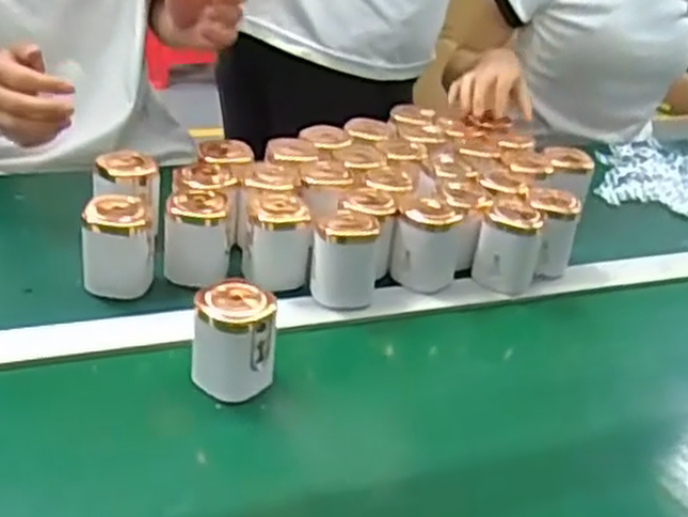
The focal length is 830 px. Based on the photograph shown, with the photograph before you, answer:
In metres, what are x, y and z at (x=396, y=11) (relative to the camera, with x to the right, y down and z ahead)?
(0.066, -0.311, 1.040)

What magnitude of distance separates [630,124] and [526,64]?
0.170 m

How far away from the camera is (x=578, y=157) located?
922 mm

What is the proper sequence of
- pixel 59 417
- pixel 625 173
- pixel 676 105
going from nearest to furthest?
pixel 59 417
pixel 625 173
pixel 676 105

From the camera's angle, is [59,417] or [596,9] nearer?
[59,417]

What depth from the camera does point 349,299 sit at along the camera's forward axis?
724mm

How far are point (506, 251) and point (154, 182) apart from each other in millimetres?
333

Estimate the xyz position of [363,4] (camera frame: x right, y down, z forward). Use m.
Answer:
(0.024, -0.318, 1.037)

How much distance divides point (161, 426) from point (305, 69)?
1.598ft

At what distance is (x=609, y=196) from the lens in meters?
1.006

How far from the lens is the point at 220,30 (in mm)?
905

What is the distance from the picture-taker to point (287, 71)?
42.63 inches

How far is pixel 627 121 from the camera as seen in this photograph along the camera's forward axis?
3.818 feet

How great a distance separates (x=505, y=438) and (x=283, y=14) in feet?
1.929

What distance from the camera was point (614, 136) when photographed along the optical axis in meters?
1.169

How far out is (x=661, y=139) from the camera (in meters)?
1.211

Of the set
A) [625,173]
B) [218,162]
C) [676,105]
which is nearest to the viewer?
[218,162]

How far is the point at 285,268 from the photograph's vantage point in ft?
2.396

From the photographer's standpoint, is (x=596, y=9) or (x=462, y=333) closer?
(x=462, y=333)

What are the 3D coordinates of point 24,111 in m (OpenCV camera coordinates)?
(-0.283, -0.130, 0.730)

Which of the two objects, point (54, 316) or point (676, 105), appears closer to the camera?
point (54, 316)

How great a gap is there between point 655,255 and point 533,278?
20.4 cm

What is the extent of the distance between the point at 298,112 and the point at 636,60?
47.5 cm
